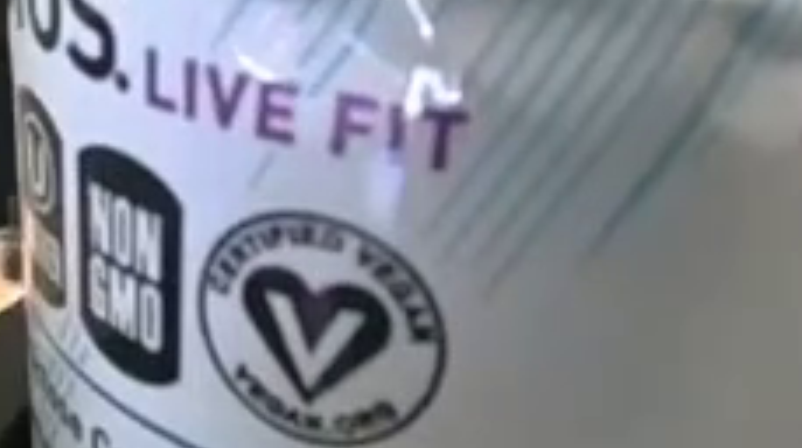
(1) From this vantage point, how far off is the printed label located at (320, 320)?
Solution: 5.3 cm
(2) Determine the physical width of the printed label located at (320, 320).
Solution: 1.2 cm
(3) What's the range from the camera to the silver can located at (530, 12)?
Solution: 4.7 cm
